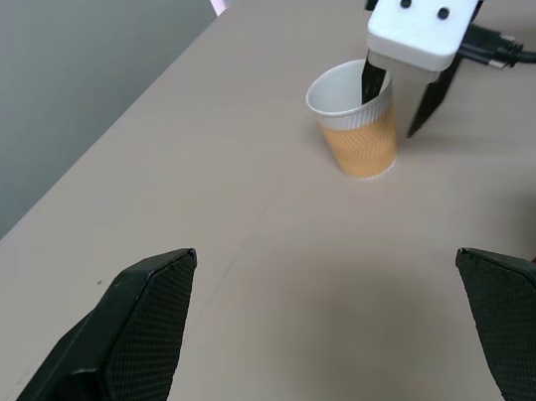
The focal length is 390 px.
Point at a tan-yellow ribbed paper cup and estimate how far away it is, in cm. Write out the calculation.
Position in the image: (358, 130)
Edge pixels: (335, 66), (388, 169)
Apparent span = sqrt((388 - 335)^2 + (169 - 66)^2) = 116 px
True span ≈ 10.5 cm
Distance from the camera = focal length * true span / apparent span = 390 * 10.5 / 116 = 35.3 cm
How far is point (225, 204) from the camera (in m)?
0.42
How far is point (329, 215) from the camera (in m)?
0.36
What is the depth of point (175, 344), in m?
0.09
